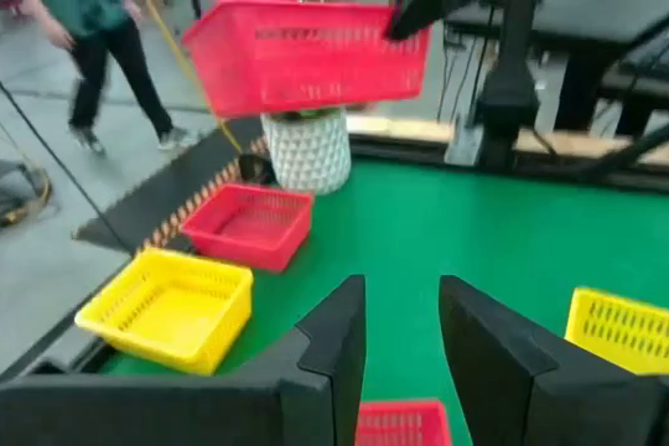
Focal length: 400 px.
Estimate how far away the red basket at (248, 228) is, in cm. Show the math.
Actual size ≈ 15.7 cm
Edge pixels: (191, 216), (306, 236)
Apparent size = √((306 - 191)² + (236 - 216)²) = 117 px
Distance = focal length × actual size / apparent size = 400 × 15.7 / 117 = 53.7 cm
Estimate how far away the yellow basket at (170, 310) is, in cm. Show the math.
Actual size ≈ 15.5 cm
Edge pixels: (106, 286), (242, 328)
Apparent size = √((242 - 106)² + (328 - 286)²) = 142 px
Distance = focal length × actual size / apparent size = 400 × 15.5 / 142 = 43.7 cm
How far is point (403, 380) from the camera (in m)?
0.389
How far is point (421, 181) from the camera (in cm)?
66.0
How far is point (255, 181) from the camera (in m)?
0.685
